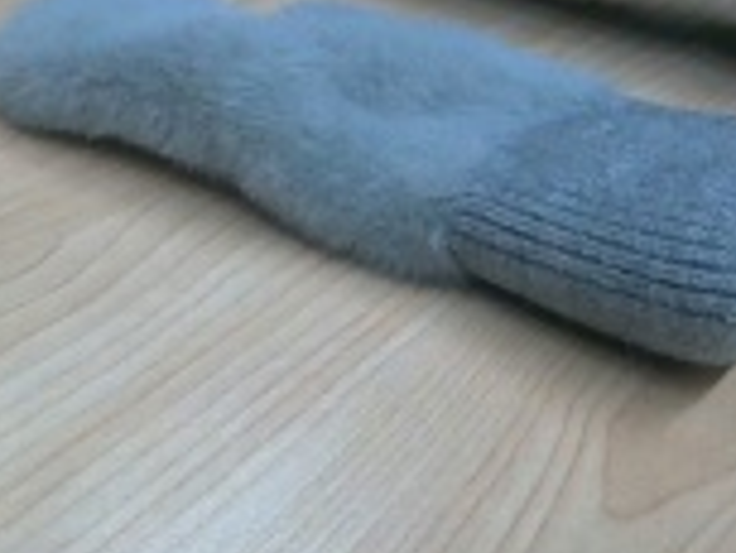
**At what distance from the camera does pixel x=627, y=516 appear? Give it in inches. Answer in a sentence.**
In camera coordinates, pixel x=627, y=516 has a depth of 7 inches.

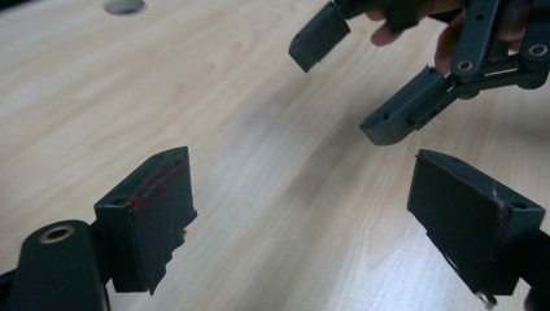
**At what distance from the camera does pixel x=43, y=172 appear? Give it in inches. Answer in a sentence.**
In camera coordinates, pixel x=43, y=172 has a depth of 8 inches.

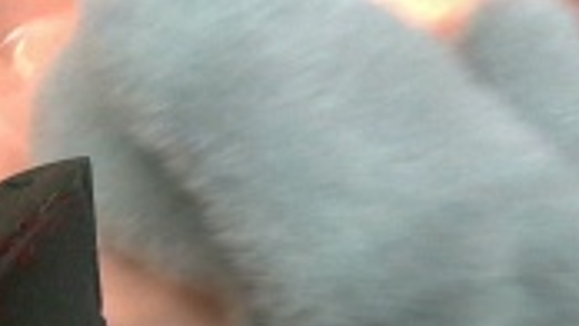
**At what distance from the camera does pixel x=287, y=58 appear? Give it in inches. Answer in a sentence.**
In camera coordinates, pixel x=287, y=58 has a depth of 6 inches.

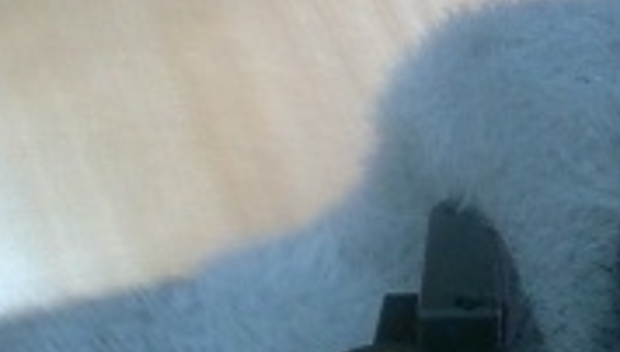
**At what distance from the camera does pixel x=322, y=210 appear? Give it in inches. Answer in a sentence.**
In camera coordinates, pixel x=322, y=210 has a depth of 7 inches.

